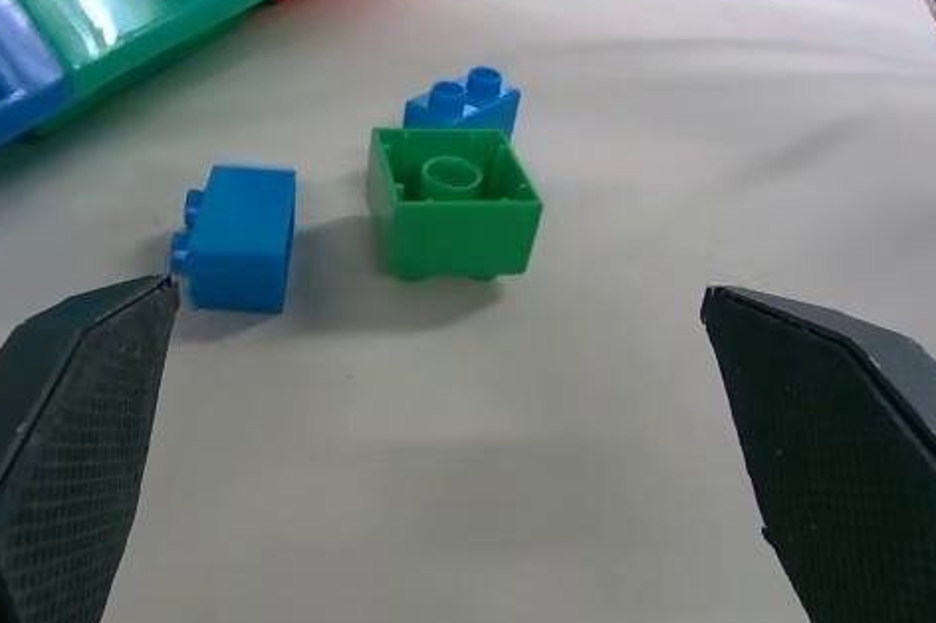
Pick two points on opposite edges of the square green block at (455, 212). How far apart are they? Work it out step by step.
Actual size ≈ 3.5 cm
Endpoints: (455, 129), (455, 274)
Size in the image = 274 − 129 = 145 px
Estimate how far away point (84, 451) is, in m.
0.07
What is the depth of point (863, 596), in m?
0.07
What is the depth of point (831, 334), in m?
0.08
